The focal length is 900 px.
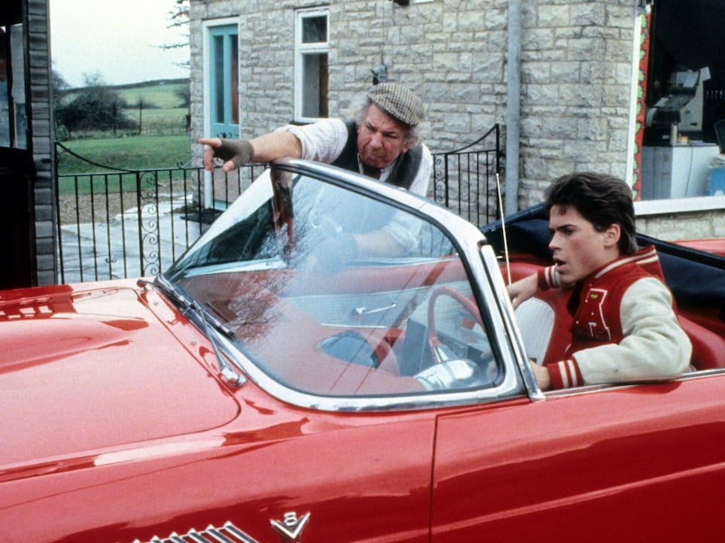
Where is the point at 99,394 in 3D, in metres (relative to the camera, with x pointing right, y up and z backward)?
(-0.57, -0.27, -1.97)

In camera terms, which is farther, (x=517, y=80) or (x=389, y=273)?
(x=517, y=80)

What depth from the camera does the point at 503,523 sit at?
1.95m

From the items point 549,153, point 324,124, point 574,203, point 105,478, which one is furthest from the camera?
point 549,153

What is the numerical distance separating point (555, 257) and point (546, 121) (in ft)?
18.1

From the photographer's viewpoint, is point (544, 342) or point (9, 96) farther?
point (9, 96)

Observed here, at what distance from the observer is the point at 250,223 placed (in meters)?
2.71

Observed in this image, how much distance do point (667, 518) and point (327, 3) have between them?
9416 mm

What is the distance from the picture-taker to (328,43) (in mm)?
10651

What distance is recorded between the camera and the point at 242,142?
2.75m

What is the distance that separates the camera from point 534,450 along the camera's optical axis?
202cm

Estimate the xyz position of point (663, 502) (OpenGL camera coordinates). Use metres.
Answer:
(0.73, -0.56, -2.15)

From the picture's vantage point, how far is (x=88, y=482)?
1654 millimetres

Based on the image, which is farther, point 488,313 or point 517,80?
point 517,80

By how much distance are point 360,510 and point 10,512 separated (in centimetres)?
65

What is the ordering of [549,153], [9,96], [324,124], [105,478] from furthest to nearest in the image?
[549,153] → [9,96] → [324,124] → [105,478]

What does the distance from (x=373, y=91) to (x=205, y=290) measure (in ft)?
3.95

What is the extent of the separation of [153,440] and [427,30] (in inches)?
313

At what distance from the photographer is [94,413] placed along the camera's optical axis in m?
1.88

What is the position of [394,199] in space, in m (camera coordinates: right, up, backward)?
(0.08, 0.18, -2.27)

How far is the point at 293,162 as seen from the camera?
2.66 m

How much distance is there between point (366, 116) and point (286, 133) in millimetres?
382

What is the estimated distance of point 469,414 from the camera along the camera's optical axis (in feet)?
6.65
